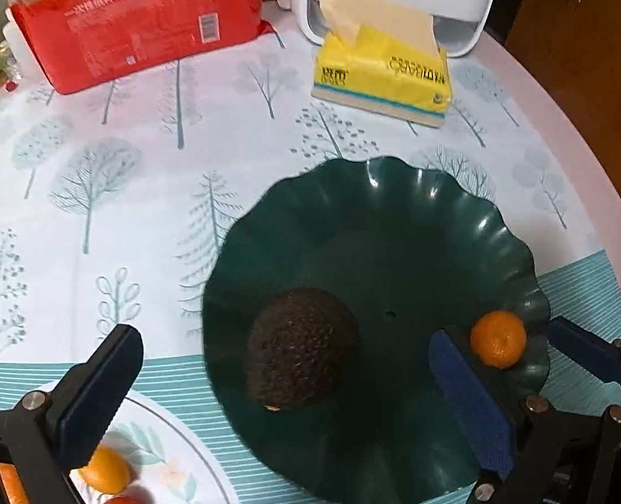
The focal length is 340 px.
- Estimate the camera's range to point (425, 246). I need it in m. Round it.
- 0.24m from the camera.
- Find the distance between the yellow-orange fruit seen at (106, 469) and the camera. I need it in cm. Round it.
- Maybe 14cm.
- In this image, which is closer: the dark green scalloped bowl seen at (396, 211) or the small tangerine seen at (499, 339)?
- The small tangerine is nearer the lens.
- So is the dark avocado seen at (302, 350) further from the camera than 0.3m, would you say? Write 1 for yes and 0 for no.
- 0
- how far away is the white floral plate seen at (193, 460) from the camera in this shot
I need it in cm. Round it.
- The camera is 17cm from the white floral plate seen at (193, 460).
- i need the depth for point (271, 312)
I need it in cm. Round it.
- The depth is 16cm.
